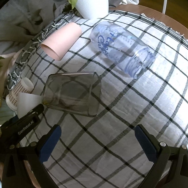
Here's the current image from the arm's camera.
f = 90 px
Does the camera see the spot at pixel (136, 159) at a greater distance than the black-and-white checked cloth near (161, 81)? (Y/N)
N.
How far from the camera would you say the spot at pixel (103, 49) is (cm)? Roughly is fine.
14 centimetres.
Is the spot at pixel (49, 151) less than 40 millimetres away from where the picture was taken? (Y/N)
N.
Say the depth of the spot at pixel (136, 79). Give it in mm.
155 millimetres.
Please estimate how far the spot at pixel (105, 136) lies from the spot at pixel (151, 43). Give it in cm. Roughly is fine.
24 centimetres.
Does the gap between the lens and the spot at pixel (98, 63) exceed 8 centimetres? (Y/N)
Y.
